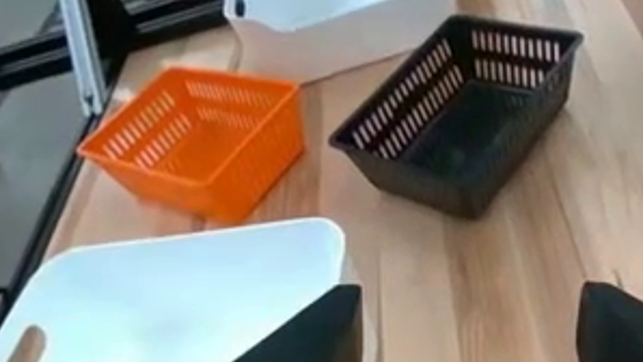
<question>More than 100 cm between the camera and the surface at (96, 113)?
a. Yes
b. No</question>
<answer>b.</answer>
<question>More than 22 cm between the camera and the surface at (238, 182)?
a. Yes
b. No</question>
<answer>a.</answer>
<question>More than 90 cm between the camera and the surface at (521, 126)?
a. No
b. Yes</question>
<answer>a.</answer>
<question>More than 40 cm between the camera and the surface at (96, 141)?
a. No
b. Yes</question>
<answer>b.</answer>
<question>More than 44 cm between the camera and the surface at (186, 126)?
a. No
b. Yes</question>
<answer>b.</answer>
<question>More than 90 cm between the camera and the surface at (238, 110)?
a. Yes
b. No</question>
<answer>b.</answer>
